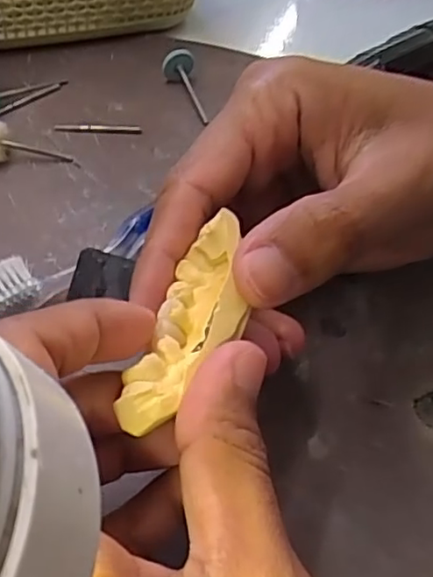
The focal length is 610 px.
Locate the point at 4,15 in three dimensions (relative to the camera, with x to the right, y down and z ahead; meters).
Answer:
(-0.113, -0.143, 0.321)

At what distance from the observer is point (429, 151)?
0.176 m

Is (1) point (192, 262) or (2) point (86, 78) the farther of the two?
(2) point (86, 78)

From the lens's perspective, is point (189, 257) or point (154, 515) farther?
point (189, 257)

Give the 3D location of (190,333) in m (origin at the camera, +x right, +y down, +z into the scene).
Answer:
(-0.008, 0.012, 0.158)

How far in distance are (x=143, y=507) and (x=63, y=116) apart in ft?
0.709

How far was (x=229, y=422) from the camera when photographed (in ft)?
0.416

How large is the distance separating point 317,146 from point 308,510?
0.104 m

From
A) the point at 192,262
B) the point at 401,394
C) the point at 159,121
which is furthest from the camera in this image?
the point at 159,121

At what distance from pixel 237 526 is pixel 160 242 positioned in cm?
8.0

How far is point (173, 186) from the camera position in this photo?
0.171 m

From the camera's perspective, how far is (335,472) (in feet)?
0.615

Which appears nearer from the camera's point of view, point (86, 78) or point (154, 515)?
point (154, 515)

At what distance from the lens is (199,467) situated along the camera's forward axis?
12.2cm

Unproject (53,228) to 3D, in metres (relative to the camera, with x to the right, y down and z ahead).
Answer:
(-0.068, -0.024, 0.247)

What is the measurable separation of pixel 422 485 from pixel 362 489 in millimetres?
18

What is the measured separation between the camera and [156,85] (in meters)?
0.331

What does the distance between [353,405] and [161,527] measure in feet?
0.282

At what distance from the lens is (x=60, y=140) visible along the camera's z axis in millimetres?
289

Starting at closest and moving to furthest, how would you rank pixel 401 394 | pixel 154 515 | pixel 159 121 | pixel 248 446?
pixel 248 446, pixel 154 515, pixel 401 394, pixel 159 121

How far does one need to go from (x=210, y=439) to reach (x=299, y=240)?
56mm

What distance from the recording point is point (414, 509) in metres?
0.183

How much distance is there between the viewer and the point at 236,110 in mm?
182
